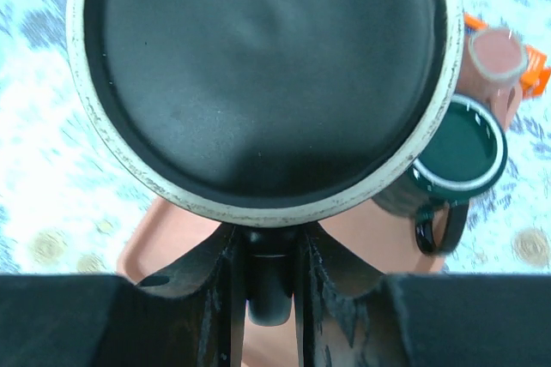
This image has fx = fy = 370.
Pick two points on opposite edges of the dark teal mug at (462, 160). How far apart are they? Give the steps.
True span: about 10.0 cm
Endpoints: (415, 221), (495, 120)
Span in pixels = sqrt((495 - 415)^2 + (221 - 120)^2) = 129 px
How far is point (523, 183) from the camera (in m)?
0.36
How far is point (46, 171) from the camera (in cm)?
34.2
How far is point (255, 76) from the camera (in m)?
0.09
